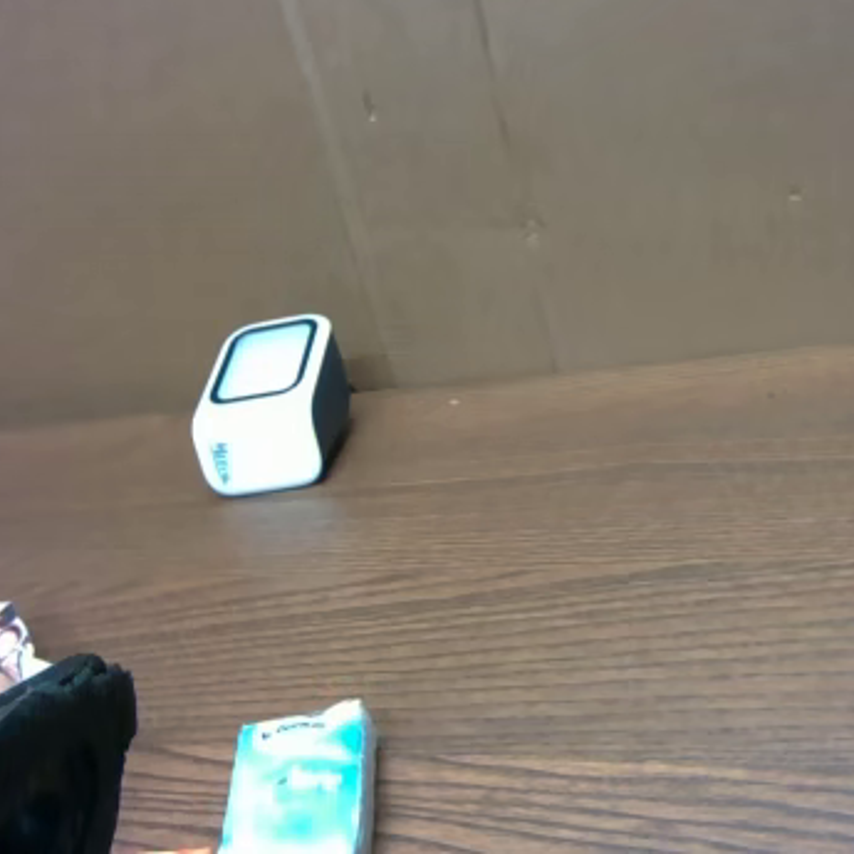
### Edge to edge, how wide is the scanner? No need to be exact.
around 11 cm

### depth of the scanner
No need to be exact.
around 55 cm

